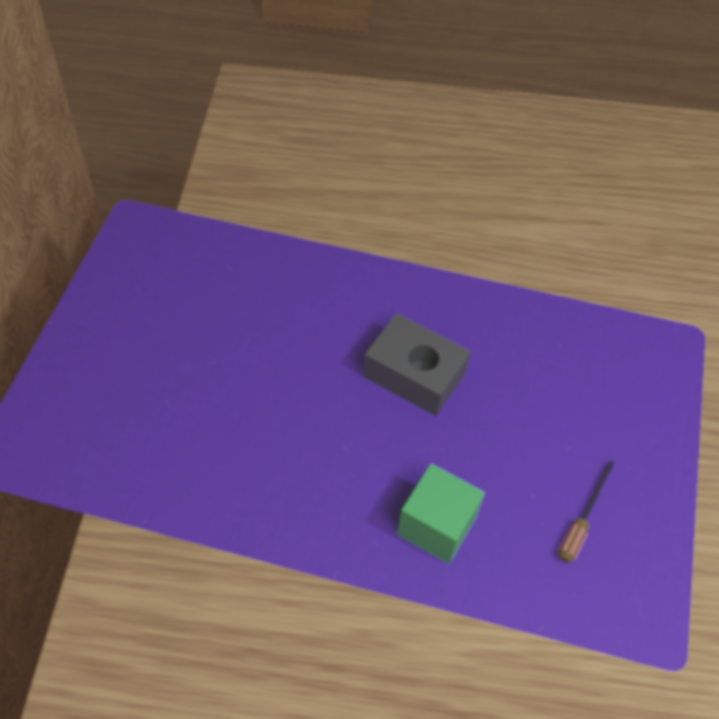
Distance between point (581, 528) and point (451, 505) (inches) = 4.9
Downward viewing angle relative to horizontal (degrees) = 56
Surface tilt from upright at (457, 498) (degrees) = 90
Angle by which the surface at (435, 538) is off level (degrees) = 89
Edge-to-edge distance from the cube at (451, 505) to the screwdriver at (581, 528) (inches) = 3.0
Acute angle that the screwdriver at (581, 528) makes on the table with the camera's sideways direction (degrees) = 59
